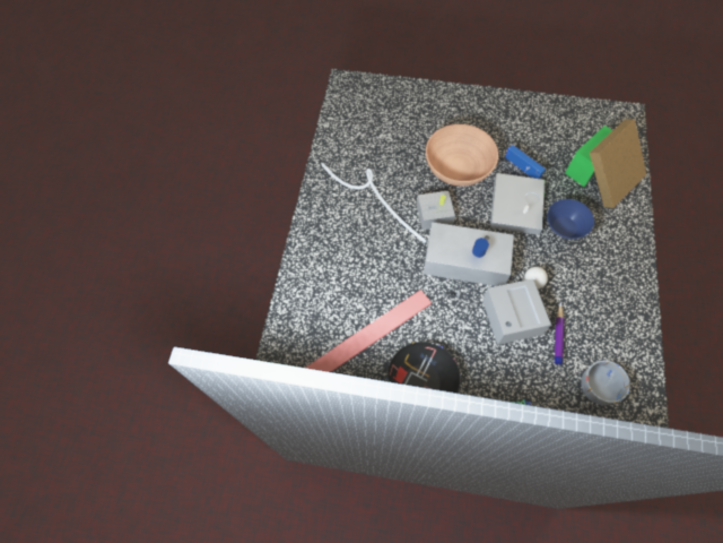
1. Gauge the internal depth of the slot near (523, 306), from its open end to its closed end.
0.8 cm
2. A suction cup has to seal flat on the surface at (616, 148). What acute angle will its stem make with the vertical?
51 deg
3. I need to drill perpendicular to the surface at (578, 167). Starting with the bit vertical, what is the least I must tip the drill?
90 deg
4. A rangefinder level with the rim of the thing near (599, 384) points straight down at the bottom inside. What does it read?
2.6 cm
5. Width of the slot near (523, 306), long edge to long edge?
3.8 cm
